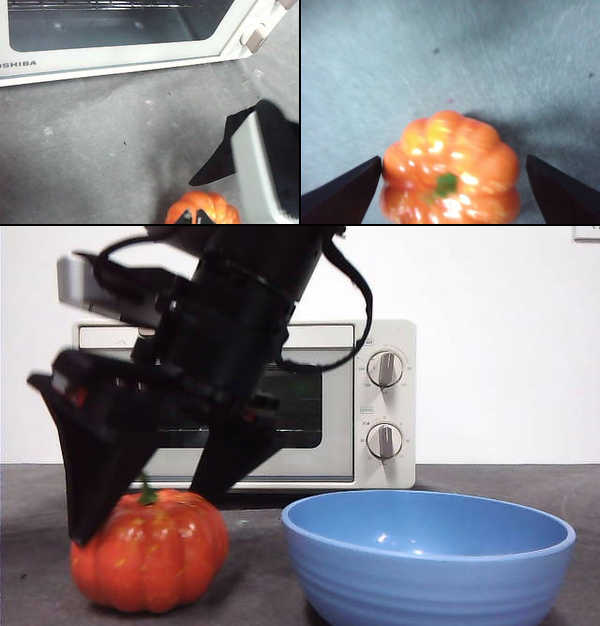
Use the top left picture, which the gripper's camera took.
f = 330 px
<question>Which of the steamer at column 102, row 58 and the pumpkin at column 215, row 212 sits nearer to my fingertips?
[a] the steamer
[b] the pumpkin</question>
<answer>b</answer>
